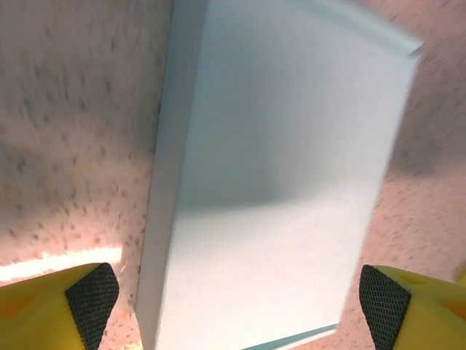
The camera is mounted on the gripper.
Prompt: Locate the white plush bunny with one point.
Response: I don't see any white plush bunny in this image.

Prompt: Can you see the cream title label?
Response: No

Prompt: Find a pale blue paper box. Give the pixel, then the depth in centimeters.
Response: x=269, y=168, 10.7 cm

